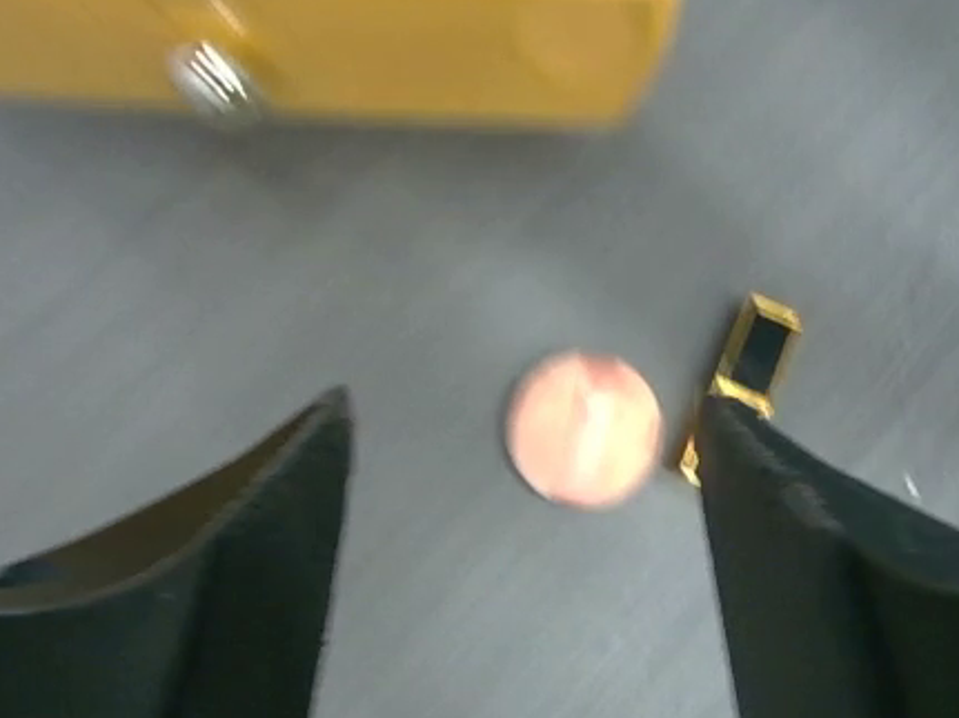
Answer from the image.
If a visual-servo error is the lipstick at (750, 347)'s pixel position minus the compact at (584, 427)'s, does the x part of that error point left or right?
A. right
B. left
A
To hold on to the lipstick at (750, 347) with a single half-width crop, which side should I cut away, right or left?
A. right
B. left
B
